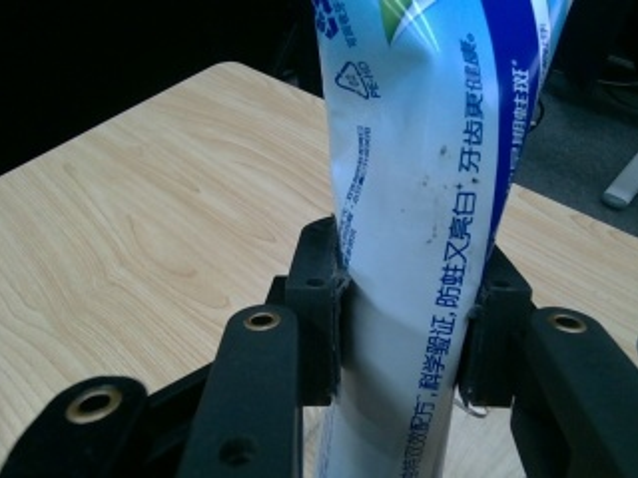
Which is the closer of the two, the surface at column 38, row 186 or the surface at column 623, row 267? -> surface at column 623, row 267
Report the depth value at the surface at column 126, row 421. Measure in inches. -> 2.3
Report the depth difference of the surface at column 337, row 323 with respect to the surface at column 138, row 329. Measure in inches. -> -9.1
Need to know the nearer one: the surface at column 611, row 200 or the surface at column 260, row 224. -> surface at column 260, row 224
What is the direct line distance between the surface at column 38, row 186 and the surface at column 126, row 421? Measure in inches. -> 17.6
